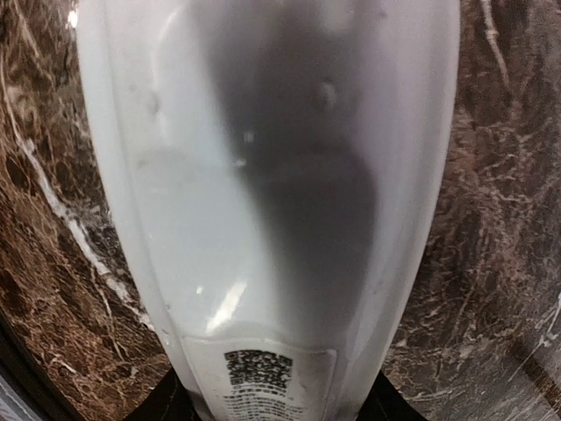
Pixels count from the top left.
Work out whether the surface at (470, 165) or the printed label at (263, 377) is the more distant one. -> the surface at (470, 165)
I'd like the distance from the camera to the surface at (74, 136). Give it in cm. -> 8.1 centimeters
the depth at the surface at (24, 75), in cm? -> 7.2 centimeters
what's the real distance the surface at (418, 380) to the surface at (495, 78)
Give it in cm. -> 15.4 centimeters
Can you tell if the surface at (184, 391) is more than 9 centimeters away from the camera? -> nope
